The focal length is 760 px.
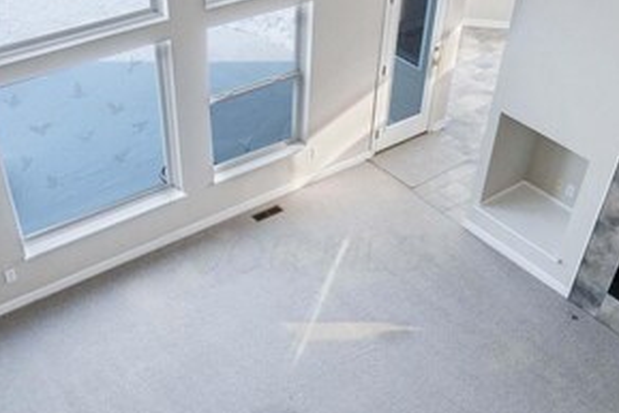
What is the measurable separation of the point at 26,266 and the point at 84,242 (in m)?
0.50

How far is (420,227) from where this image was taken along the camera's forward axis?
7.14 meters

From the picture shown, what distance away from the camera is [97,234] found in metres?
6.26

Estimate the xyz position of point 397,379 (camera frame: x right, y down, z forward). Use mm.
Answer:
(652, 1298, 5630)

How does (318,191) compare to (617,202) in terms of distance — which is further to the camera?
(318,191)

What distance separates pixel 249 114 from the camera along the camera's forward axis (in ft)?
27.3

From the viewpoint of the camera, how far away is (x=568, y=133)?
5942 millimetres

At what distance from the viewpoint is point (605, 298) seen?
6130 mm

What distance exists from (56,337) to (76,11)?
2464 mm

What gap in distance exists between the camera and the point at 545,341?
6.05 meters

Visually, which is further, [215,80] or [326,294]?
[215,80]

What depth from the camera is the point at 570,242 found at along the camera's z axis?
20.5 feet

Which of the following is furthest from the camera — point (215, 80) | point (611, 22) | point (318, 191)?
point (215, 80)

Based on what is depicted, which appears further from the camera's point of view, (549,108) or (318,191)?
(318,191)

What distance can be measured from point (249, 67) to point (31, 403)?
16.4 ft

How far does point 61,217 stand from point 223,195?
1.55m

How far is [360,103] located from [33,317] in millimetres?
3647

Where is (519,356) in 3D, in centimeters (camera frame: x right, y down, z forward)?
(163, 117, 590)

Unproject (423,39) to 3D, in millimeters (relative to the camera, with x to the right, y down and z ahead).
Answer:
(1151, -1693, 7916)

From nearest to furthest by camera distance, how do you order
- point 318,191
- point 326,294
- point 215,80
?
point 326,294, point 318,191, point 215,80

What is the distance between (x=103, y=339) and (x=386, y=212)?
2.92 m

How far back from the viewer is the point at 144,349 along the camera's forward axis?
5.79 metres

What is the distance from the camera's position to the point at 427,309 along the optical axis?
20.5ft
